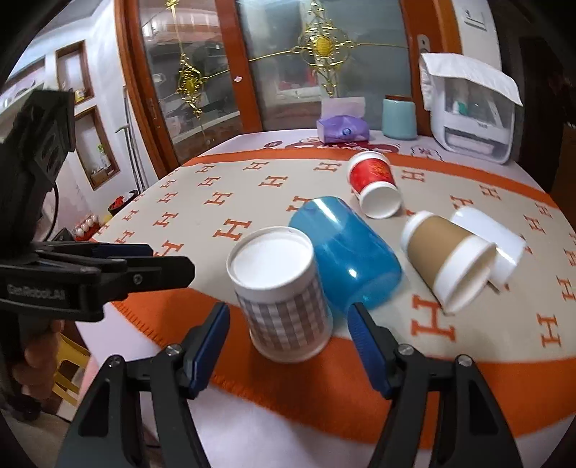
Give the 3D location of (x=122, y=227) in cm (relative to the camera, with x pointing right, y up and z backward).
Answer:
(-37.7, 4.7, -39.7)

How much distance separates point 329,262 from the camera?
0.16 meters

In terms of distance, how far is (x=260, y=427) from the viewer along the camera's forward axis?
0.12 meters

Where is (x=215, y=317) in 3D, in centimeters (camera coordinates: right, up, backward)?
(-3.7, -3.5, -10.1)

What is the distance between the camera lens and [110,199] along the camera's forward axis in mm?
1187

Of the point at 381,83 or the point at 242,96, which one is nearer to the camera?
the point at 381,83

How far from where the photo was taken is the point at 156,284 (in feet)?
0.34

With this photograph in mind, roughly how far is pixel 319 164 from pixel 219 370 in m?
0.41

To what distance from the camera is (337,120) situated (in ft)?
1.70

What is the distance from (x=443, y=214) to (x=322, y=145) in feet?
1.27

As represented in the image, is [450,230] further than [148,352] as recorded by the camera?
No

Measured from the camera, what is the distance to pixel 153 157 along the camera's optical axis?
1135mm

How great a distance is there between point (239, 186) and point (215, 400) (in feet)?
1.21

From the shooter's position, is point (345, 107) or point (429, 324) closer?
point (429, 324)

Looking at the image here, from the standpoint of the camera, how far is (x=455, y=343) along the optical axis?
0.13 m

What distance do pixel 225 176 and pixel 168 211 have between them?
0.502ft

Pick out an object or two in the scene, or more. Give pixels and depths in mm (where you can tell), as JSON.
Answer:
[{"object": "blue cup", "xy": [346, 252], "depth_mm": 161}, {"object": "grey checked paper cup", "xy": [284, 299], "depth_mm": 114}, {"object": "red cup", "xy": [374, 184], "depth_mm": 239}, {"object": "brown sleeved cup", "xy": [446, 263], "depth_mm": 137}, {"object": "white cup", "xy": [490, 245]}]

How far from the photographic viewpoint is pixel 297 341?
140mm
